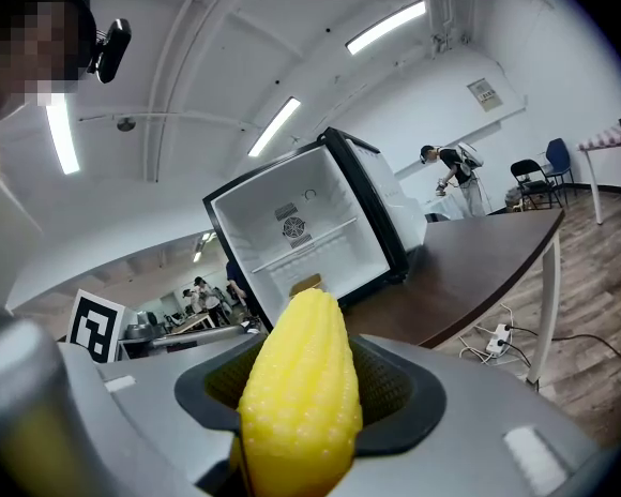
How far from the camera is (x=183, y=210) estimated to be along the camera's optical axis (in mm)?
2338

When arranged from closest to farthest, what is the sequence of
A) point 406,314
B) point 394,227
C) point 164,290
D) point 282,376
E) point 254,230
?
point 282,376 < point 406,314 < point 394,227 < point 254,230 < point 164,290

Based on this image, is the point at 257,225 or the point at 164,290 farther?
the point at 164,290

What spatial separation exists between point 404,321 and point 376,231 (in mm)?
257

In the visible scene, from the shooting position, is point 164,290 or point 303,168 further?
point 164,290

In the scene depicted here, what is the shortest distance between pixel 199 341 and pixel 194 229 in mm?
2936

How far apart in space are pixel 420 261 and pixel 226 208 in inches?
25.86

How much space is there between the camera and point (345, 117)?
2.738 meters

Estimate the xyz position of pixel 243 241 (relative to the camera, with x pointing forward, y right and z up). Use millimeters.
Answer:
(537, -233, 25)

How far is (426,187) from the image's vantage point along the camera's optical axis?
8.304ft

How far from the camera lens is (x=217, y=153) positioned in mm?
2545

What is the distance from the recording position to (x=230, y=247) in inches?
16.63

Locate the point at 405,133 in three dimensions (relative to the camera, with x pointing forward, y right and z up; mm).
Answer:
(2325, 1711, 2081)

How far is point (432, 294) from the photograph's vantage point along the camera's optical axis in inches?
11.85

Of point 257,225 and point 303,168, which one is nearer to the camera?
point 303,168

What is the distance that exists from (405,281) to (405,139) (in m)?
3.180

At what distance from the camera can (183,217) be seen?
7.570 feet

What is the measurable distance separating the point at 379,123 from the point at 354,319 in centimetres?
349.9

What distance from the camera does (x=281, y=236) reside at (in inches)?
25.08

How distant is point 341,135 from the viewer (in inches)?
15.79

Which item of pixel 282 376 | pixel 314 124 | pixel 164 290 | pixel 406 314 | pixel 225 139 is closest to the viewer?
pixel 282 376

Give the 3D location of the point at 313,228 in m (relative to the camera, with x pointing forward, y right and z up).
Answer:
(0.641, 0.011, 0.079)

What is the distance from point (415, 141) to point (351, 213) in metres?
3.082
